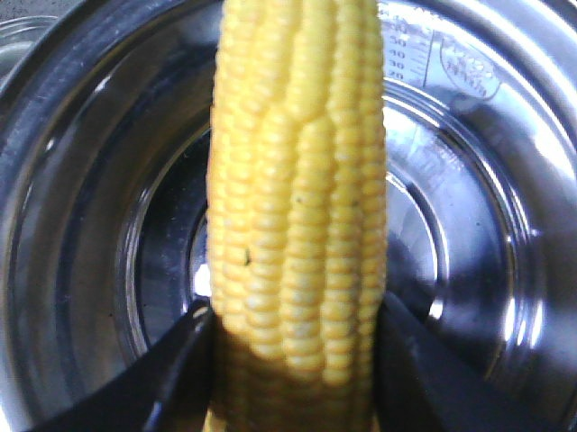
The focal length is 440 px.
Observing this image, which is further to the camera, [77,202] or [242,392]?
[77,202]

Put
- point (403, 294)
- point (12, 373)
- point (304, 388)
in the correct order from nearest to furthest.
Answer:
point (304, 388)
point (12, 373)
point (403, 294)

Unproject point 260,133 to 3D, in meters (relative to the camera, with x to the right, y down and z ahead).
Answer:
(-0.006, -0.015, 0.088)

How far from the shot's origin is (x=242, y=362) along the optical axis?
90 millimetres

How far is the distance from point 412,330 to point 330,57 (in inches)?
2.25

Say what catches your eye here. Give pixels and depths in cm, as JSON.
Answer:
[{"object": "yellow corn", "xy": [293, 207], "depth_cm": 8.6}]

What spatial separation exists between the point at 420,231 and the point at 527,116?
7.2cm

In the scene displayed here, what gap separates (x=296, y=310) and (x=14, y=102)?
0.142m

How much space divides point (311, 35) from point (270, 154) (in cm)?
2.5

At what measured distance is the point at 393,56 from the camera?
0.176m

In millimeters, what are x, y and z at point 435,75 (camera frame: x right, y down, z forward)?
(55, -51, 171)

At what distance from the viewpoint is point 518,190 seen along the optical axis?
0.170 m

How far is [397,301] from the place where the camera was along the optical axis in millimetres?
100

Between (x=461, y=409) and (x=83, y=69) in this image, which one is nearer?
(x=461, y=409)

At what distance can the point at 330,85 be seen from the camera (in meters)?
0.087

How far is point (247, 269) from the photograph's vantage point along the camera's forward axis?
8.9 cm

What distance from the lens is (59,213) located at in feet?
0.598

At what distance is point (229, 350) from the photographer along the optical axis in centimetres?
9.2
